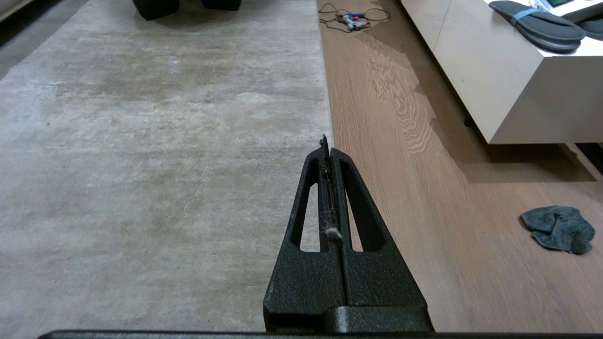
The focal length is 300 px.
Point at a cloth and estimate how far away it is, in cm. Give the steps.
Pixel: (558, 230)
Edges: (553, 249), (561, 206)
Size in the image = sqrt((561 - 553)**2 + (249 - 206)**2) = 44 px
Physical size ~ 12.3 cm
Distance from the camera = focal length * physical size / size in the image = 300 * 12.3 / 44 = 83.9 cm
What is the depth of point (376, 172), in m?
1.005
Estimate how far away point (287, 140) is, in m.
1.089
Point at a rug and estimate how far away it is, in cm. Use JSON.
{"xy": [141, 155], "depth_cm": 103.3}
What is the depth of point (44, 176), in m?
0.970
